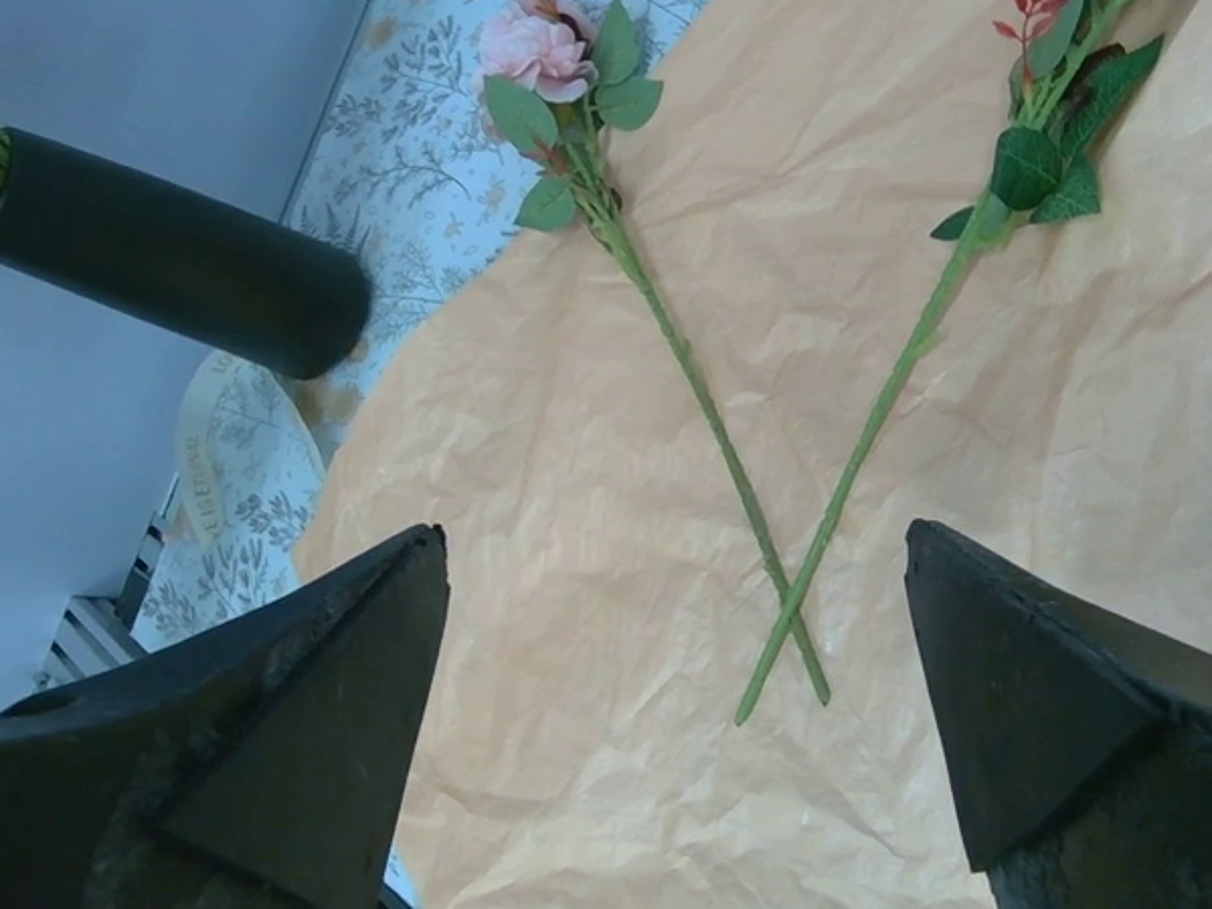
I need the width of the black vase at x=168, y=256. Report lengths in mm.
81 mm
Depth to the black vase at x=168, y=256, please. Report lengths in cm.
50.1 cm
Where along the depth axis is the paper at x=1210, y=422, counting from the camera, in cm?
29.4 cm
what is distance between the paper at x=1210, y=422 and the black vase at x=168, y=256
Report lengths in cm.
52.8 cm
